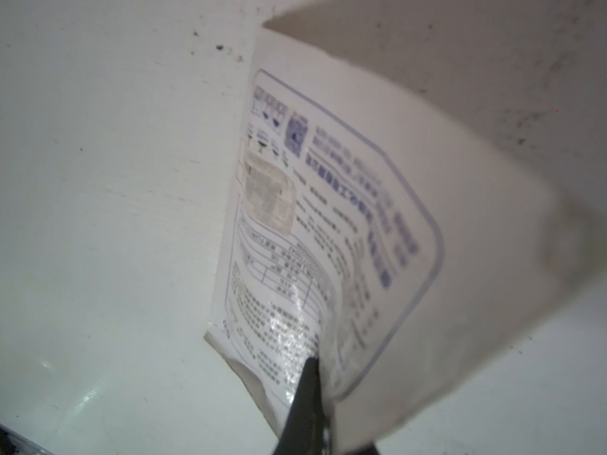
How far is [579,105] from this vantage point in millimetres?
66

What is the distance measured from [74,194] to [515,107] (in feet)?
0.65

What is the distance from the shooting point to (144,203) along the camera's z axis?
0.13 meters

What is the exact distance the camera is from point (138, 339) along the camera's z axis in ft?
0.59

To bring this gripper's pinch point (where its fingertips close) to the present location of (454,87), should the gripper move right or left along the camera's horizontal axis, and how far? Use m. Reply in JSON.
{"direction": "right", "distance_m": 0.039}

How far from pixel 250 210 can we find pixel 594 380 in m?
0.15

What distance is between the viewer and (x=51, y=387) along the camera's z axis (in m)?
0.26

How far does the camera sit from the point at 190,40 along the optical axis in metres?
0.09

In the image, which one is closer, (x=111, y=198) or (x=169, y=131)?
(x=169, y=131)

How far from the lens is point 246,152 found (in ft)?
0.33

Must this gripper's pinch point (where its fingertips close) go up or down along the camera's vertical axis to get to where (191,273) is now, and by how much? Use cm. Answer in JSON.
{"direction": "up", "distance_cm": 2.7}

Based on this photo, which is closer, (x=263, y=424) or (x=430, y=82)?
(x=430, y=82)

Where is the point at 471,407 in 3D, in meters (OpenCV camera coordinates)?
(0.079, 0.079, 0.115)

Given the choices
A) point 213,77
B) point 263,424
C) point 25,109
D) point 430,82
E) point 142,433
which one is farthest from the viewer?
point 142,433

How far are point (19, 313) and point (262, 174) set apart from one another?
0.26m

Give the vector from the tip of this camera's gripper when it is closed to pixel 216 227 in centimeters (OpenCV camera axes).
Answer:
(-4.7, -5.0, 2.6)

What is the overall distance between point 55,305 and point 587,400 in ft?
1.02

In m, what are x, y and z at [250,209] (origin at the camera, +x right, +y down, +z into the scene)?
(-0.021, -0.007, 0.109)

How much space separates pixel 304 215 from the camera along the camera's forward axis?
3.89 inches

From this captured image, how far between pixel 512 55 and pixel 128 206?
0.543 feet

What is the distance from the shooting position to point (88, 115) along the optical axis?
0.12 meters

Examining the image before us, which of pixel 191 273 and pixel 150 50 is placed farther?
pixel 191 273

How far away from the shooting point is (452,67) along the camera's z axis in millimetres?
72

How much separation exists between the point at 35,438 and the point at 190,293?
0.39 m

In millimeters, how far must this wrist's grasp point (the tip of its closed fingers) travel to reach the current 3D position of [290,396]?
27

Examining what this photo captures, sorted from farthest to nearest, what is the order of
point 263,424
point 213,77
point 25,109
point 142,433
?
point 142,433 → point 263,424 → point 25,109 → point 213,77

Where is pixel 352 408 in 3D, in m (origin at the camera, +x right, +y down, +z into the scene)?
(0.014, 0.046, 0.070)
